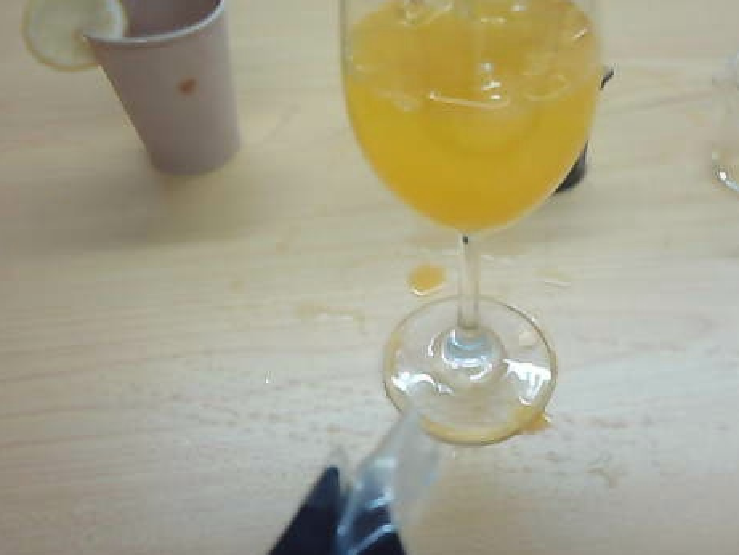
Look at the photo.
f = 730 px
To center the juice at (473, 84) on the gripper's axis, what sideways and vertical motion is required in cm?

2.3 cm to the right, then 1.5 cm up

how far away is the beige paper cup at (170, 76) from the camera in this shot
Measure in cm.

37.3 cm

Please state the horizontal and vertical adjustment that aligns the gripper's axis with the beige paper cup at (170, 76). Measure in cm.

12.0 cm to the left, then 4.3 cm down

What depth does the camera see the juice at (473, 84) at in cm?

18.9 cm

